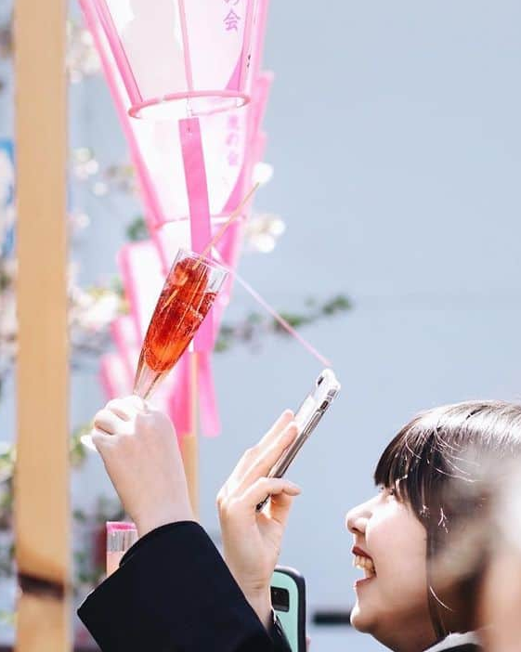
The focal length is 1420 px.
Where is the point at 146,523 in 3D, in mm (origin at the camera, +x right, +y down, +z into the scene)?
(-100, 172, 1227)

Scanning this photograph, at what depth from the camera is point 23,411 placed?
153 centimetres

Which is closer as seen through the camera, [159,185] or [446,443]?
[446,443]

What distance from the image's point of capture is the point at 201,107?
5.98ft

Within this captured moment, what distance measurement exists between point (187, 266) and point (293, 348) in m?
6.81

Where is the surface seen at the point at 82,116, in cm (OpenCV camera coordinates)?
(-100, -118, 809)

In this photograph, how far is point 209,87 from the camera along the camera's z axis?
178 cm

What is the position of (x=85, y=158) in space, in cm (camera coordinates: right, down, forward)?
(-55, -53, 455)

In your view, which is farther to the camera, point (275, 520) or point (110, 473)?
point (275, 520)

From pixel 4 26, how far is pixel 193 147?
383 centimetres

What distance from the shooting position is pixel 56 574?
1513mm

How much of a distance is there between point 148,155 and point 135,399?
63 cm

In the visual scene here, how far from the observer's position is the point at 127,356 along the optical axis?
9.26 feet

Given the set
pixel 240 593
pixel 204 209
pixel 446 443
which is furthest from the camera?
pixel 204 209

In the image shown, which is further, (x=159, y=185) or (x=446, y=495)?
(x=159, y=185)

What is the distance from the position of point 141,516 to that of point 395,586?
309 mm

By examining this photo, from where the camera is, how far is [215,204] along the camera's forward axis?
2027 mm

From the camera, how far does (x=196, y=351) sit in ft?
7.08

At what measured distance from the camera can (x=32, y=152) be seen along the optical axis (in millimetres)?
1561

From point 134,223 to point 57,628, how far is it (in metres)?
2.91

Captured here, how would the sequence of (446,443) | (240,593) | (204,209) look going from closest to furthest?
(240,593) < (446,443) < (204,209)

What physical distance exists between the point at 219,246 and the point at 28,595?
0.90 metres

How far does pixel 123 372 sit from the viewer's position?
2.99 m
